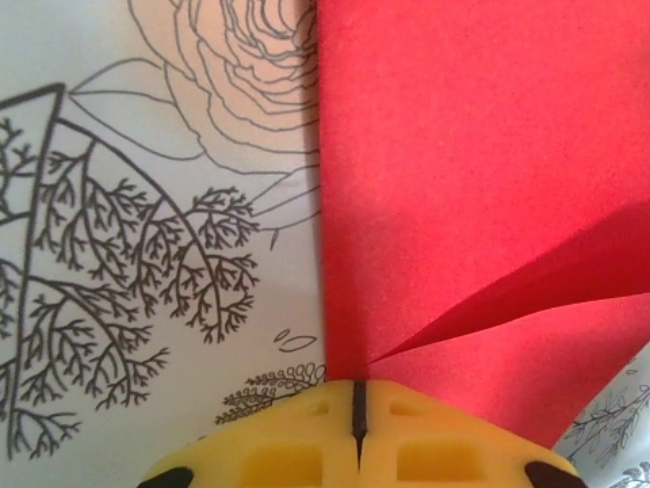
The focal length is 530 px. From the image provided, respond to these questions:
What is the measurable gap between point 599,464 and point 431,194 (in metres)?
0.125

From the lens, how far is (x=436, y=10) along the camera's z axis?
0.235 ft

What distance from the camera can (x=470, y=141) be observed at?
0.084 m

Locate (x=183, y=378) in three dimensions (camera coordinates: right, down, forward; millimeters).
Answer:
(-20, 19, 78)

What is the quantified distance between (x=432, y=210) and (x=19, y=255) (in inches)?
2.31

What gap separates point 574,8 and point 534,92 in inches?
0.60

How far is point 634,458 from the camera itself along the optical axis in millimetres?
171

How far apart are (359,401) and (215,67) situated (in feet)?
0.170

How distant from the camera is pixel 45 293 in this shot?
2.53 inches

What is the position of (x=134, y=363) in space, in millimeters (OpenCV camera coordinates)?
(-26, 16, 74)

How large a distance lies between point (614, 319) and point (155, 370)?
108mm

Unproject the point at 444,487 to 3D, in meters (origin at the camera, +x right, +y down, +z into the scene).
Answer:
(0.013, 0.027, 0.059)

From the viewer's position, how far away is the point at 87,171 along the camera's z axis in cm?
6.1

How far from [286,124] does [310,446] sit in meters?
0.043

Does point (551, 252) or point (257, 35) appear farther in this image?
point (551, 252)

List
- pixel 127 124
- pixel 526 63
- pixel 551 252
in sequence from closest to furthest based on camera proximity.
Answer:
pixel 127 124 < pixel 526 63 < pixel 551 252

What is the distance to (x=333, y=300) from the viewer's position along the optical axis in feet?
0.277

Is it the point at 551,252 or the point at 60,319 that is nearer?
the point at 60,319

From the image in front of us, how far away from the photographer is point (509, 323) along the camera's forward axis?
107mm

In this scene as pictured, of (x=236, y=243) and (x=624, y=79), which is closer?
(x=236, y=243)

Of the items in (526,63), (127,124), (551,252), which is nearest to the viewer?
(127,124)

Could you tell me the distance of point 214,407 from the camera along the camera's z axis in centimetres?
8.3

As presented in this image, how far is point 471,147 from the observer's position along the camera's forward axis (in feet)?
0.278
